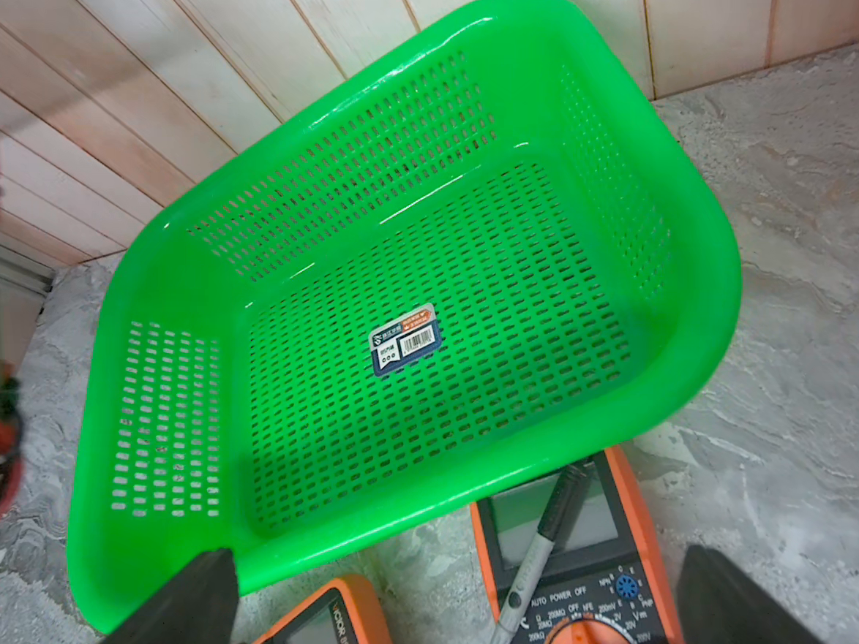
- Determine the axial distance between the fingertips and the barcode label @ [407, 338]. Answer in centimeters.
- ~23.9 cm
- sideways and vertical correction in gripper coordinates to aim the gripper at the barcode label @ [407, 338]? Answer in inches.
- left 1.6 in; down 3.6 in
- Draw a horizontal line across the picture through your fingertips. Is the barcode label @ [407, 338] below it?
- no
